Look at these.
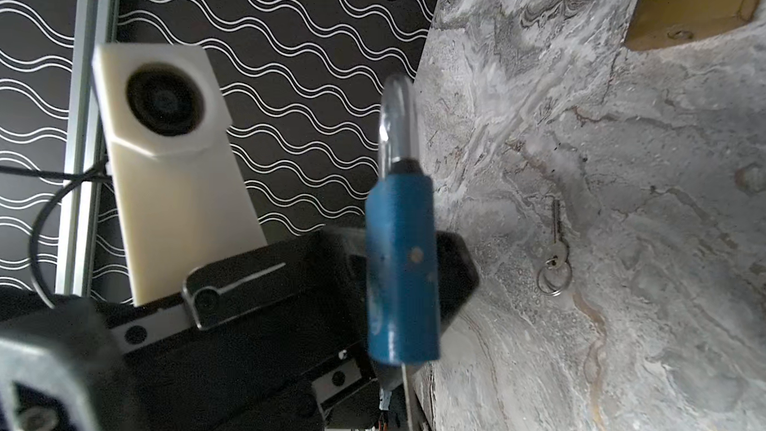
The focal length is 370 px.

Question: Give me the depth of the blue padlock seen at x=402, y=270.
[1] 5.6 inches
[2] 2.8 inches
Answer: [2] 2.8 inches

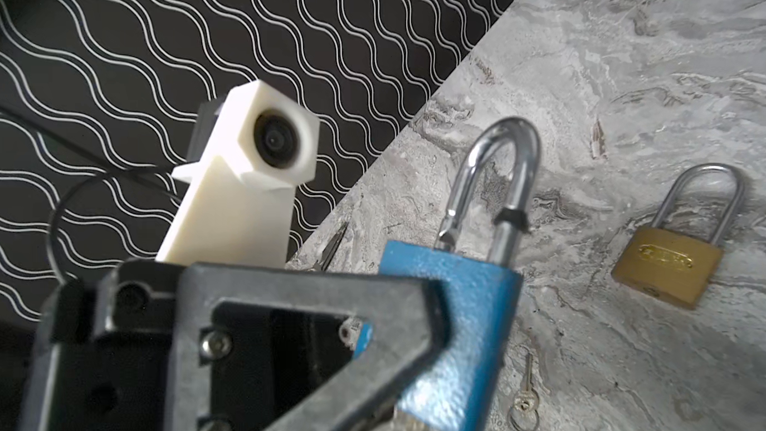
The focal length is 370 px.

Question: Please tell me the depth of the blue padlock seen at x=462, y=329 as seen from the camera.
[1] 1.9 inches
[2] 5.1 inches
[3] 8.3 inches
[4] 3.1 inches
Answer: [4] 3.1 inches

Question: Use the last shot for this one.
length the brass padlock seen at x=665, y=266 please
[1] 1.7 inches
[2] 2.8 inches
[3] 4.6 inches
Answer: [3] 4.6 inches

